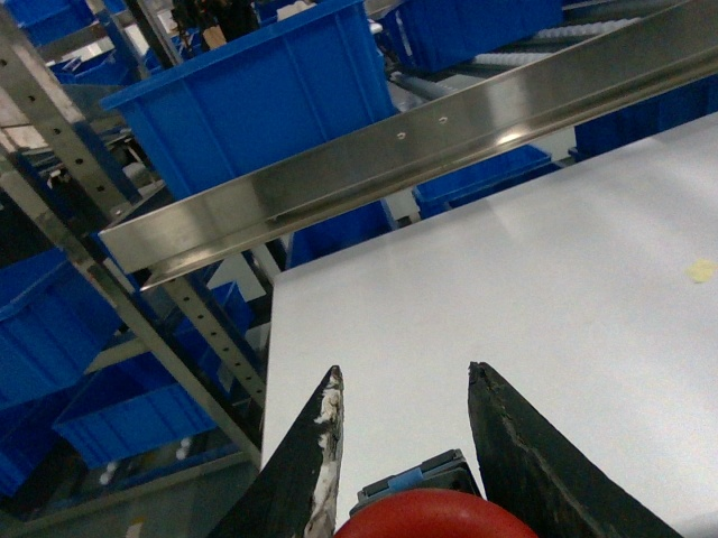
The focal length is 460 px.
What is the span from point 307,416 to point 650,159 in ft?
2.27

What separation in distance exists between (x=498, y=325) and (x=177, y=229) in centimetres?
42.5

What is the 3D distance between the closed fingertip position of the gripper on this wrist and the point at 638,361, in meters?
0.38

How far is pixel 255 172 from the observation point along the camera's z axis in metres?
0.57

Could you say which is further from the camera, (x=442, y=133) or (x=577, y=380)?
(x=442, y=133)

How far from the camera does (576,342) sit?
43.0cm

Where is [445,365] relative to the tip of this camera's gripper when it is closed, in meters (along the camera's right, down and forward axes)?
(0.068, 0.067, 0.360)

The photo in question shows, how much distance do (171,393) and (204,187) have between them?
2.200 feet

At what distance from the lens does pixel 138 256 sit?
24.47 inches

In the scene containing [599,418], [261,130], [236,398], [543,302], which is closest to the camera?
[599,418]

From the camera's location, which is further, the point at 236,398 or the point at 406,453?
the point at 236,398

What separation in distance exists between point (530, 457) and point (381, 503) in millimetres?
24

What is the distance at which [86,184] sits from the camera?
0.69 m

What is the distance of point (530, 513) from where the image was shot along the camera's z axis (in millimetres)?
73

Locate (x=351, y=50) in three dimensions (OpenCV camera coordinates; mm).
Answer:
(-21, -268, 534)

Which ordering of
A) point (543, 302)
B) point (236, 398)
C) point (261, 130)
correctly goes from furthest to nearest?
point (236, 398), point (261, 130), point (543, 302)

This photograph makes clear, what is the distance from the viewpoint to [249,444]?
1.03 metres

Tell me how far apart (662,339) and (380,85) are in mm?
413

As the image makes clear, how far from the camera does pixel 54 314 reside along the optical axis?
0.74 m

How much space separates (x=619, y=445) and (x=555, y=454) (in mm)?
336

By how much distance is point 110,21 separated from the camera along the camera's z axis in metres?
1.07

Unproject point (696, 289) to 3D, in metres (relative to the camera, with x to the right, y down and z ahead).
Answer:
(0.312, 0.012, 0.432)

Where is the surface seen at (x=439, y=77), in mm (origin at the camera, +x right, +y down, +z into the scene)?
(156, -452, 1023)

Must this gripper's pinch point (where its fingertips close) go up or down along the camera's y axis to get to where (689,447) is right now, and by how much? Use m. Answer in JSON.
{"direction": "down", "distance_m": 0.102}

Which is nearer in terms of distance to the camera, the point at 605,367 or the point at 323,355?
the point at 605,367

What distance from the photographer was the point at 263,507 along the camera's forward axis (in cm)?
6.3

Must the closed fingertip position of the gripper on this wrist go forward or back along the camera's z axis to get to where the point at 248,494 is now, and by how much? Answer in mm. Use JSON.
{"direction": "back", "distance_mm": 35}
